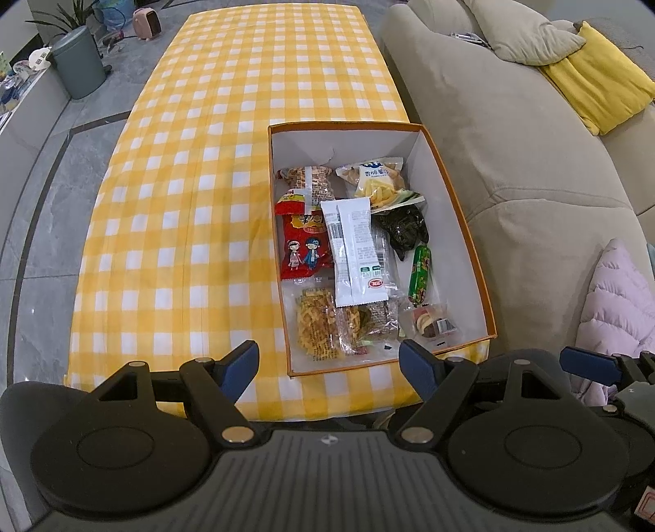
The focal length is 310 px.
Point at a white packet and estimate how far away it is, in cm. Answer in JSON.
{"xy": [367, 285], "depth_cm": 36.9}
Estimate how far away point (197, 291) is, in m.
0.384
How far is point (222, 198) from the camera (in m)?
0.437
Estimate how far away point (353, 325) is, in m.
0.359
